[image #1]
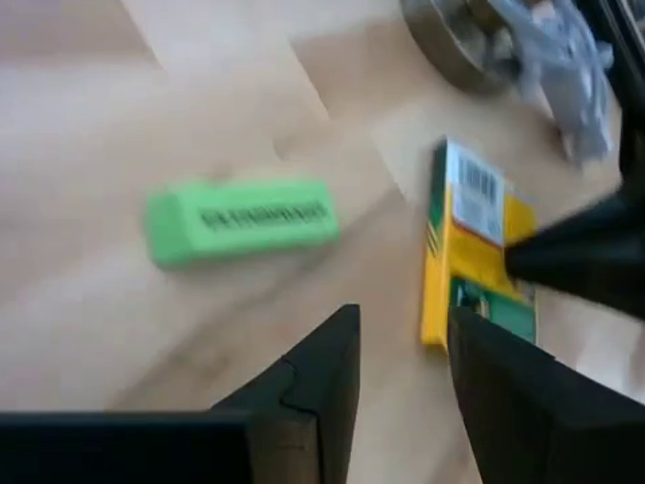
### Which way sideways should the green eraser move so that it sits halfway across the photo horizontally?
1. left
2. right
2. right

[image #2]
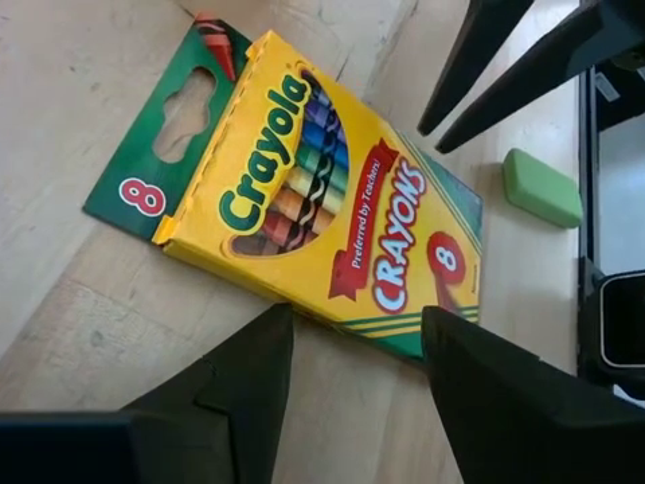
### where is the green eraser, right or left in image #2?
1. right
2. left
1. right

